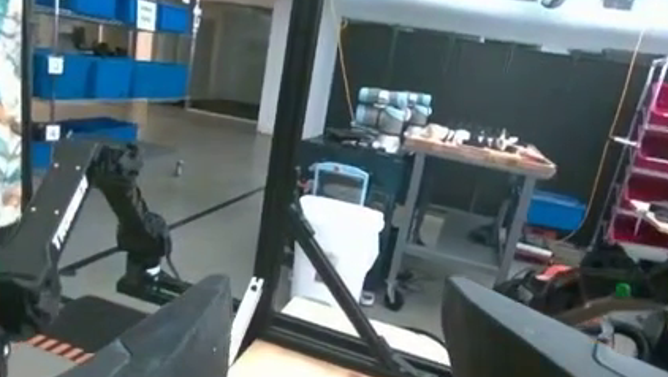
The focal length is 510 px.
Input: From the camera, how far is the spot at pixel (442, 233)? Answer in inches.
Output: 130.9 in
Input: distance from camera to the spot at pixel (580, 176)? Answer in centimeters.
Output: 434.9 cm
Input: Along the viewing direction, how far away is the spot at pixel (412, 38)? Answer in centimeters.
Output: 483.6 cm
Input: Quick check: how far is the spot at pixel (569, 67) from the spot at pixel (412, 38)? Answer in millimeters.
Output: 1338 mm
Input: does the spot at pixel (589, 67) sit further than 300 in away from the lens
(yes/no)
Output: No
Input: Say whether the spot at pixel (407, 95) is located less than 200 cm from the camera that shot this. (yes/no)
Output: No
